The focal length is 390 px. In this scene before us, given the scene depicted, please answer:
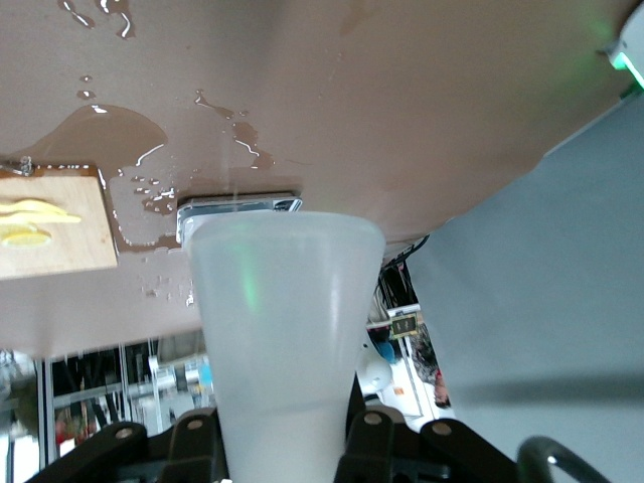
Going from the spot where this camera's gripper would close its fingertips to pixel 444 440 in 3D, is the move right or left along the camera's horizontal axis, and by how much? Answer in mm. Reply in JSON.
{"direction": "right", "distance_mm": 43}

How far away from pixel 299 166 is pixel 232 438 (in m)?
0.511

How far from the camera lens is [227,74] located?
1.275 feet

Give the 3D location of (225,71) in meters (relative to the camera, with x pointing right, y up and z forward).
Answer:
(-0.098, 0.170, 0.384)

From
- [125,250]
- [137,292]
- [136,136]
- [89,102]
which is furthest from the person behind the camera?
[137,292]

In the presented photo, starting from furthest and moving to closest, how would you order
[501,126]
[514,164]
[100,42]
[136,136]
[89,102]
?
[514,164] > [501,126] > [136,136] > [89,102] > [100,42]

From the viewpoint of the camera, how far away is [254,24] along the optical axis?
34.2 centimetres

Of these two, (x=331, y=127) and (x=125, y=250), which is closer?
(x=331, y=127)

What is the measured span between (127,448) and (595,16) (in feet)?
1.930

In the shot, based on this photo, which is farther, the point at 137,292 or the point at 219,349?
the point at 137,292

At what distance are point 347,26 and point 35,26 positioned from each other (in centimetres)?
25.8

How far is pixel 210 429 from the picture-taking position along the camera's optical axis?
0.112 metres

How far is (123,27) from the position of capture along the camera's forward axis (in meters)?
0.313

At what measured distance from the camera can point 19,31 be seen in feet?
0.977

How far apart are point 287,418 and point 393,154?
0.572 meters

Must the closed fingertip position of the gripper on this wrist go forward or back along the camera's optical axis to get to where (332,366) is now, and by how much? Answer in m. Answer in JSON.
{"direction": "back", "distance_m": 0.046}

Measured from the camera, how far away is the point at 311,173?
24.66 inches

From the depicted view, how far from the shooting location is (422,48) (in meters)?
0.423

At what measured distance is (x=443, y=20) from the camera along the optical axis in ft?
1.284

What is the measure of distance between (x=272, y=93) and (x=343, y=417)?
0.386 metres

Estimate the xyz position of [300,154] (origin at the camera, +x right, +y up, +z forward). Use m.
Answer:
(-0.035, 0.129, 0.566)

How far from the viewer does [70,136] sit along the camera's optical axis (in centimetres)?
41.2

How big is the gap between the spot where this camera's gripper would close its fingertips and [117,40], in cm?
32.3

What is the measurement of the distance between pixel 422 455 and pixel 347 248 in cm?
6.2

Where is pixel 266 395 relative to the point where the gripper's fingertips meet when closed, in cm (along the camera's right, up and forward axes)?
(-0.6, 1.5, -4.9)

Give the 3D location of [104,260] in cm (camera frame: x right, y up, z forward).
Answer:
(-39.7, -3.1, 69.7)

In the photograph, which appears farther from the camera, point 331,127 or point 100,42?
point 331,127
